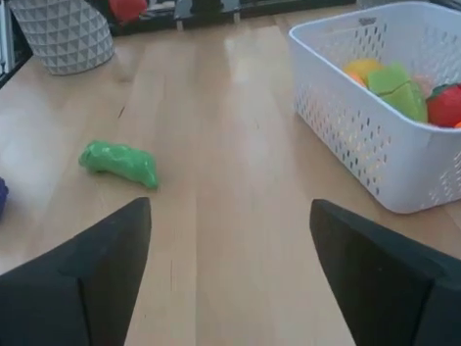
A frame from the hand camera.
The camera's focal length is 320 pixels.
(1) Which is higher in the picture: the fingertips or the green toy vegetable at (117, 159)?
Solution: The green toy vegetable at (117, 159).
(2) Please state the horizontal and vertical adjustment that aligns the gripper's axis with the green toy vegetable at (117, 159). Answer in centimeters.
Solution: 8.8 cm left, 4.2 cm down.
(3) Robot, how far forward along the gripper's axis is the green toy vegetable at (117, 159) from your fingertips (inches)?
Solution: 7.3 in.
